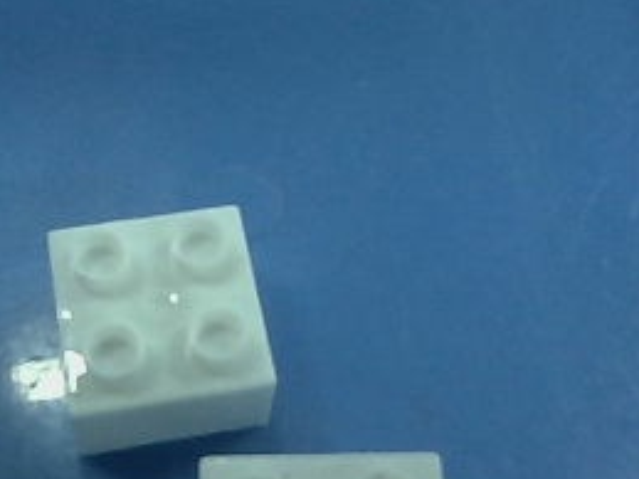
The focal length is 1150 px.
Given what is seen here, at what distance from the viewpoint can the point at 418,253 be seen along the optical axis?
21.2 cm

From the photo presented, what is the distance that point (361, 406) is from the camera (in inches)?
7.77

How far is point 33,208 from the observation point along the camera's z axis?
0.208m

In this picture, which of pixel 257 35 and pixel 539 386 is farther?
pixel 257 35

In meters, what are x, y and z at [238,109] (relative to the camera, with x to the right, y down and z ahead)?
(-0.016, -0.025, 0.223)

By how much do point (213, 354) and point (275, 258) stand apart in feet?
0.116

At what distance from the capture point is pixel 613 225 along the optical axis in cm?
22.0

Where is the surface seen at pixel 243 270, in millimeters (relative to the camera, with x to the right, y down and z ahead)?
(-12, 5, 186)

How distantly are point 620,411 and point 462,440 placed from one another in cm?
2.8

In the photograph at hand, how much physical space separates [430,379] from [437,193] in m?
0.037

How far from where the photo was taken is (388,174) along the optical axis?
220 mm

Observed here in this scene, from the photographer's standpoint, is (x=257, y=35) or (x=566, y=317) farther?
(x=257, y=35)

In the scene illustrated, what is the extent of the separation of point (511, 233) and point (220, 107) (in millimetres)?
60

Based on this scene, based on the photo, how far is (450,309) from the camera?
208mm

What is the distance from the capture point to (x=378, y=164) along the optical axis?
221mm

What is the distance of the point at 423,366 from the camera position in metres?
0.202

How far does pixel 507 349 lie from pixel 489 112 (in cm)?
5.0

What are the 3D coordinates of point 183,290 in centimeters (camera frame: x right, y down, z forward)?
(-2.2, 0.8, 18.3)

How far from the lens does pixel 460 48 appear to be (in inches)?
9.30
